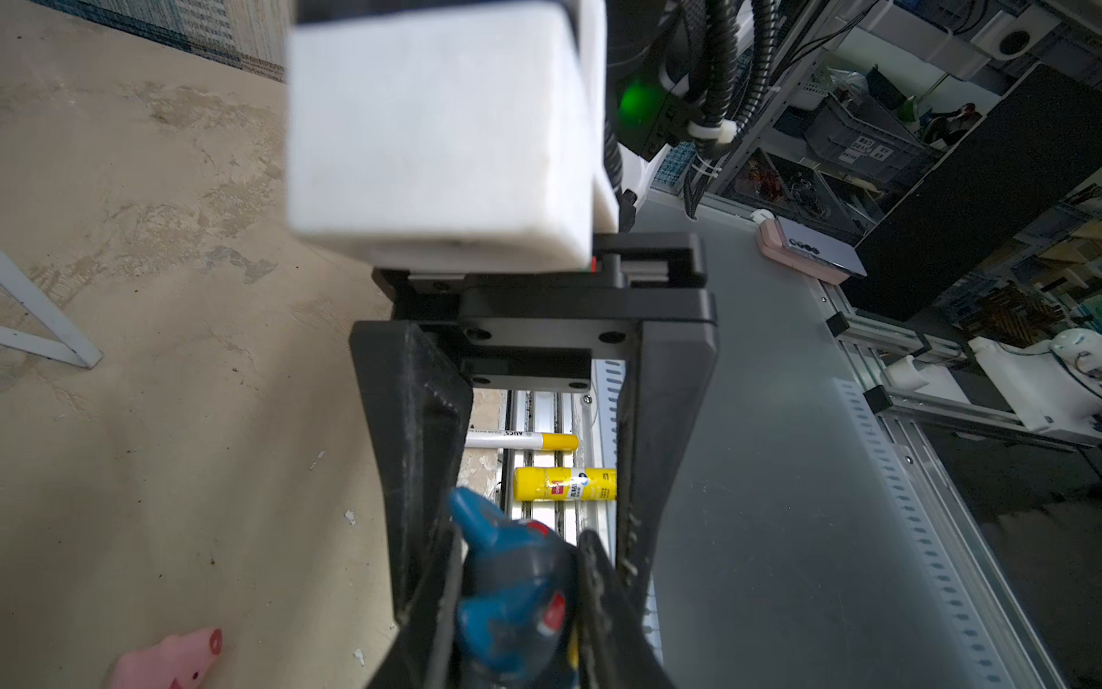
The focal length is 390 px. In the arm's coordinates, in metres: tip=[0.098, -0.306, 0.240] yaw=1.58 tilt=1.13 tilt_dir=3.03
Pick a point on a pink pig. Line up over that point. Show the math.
Pink pig: pixel (166, 666)
Going straight down, the gripper lands at: (440, 618)
Error right in the picture ~ -0.142 m
Error up in the picture ~ -0.022 m
Picture right, in the arm's axes = (cos(yaw), sin(yaw)) = (cos(1.58), sin(1.58)) = (-0.009, 1.000)
Picture up, in the arm's axes = (-sin(yaw), cos(yaw)) = (-1.000, -0.009)
Move = error right * picture right + error up * picture up = -0.142 * (-0.009, 1.000) + (-0.022) * (-1.000, -0.009) = (0.023, -0.142) m
Target = tip + move = (0.098, -0.306) + (0.023, -0.142) = (0.121, -0.448) m
Distance to move = sqrt(0.023**2 + (-0.142)**2) = 0.144 m
Already lined up (within 0.02 m)? 0.144 >= 0.02, so no
